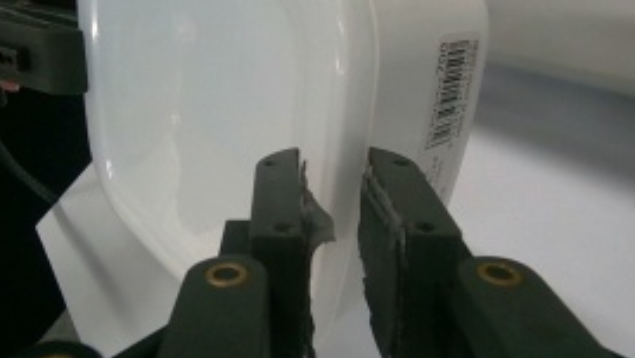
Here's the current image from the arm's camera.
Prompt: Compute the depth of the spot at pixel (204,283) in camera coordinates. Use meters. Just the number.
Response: 0.066

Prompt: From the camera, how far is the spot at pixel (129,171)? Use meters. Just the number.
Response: 0.193

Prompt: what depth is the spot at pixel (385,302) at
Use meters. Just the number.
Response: 0.083

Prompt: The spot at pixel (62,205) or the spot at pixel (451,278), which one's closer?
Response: spot at pixel (451,278)

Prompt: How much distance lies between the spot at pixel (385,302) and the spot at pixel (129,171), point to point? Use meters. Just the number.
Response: 0.140

